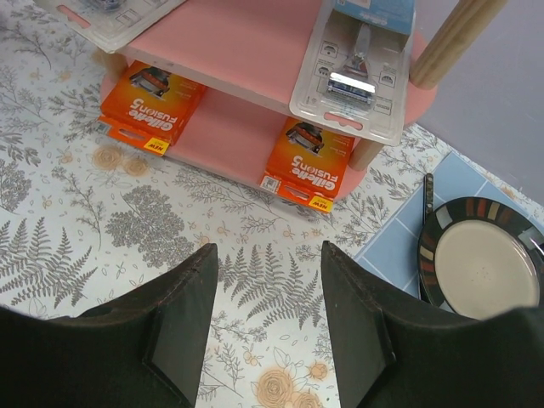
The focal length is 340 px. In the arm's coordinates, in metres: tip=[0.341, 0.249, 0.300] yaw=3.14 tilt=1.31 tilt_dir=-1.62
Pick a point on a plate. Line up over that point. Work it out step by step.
Plate: pixel (480, 251)
Going straight down, the gripper lands at: (236, 319)
Gap right in the image ≈ 0.347 m
Gap up in the image ≈ 0.098 m
Image right, in the arm's axes = (cos(yaw), sin(yaw)) = (cos(3.14), sin(3.14)) = (-1.000, 0.002)
Image up, in the arm's axes = (-sin(yaw), cos(yaw)) = (-0.002, -1.000)
Move = gap right · image right + gap up · image up = 0.347 · (-1.000, 0.002) + 0.098 · (-0.002, -1.000) = (-0.347, -0.097) m
New position = tip + move = (0.341, 0.249) + (-0.347, -0.097) = (-0.006, 0.152) m
Distance to move = √((-0.347)² + (-0.097)²) = 0.360 m
Lined up already (within 0.02 m)? 0.360 ≥ 0.02, so no
